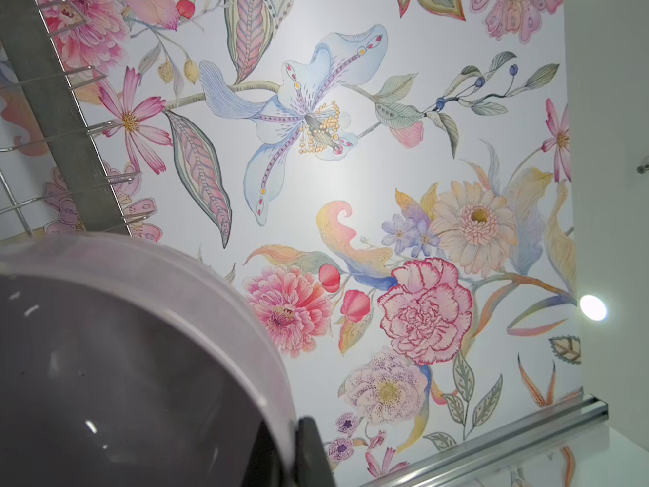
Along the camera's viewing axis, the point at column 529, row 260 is 541 mm out.
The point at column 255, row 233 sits 418 mm from the camera.
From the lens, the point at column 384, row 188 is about 456 mm away.
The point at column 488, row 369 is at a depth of 557 mm.
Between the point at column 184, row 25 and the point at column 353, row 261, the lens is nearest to the point at column 184, row 25.
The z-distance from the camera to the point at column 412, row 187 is 467 mm.
